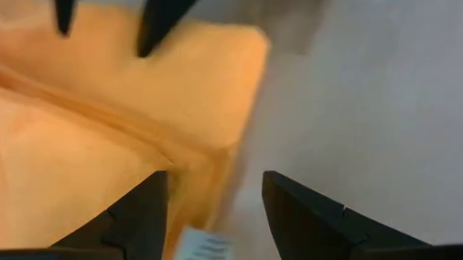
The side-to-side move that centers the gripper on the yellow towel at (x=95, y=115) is 2.2in to the left.
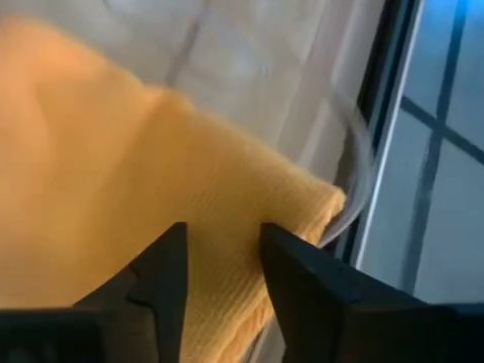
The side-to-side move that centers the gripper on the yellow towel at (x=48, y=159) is 2.7in to the left.
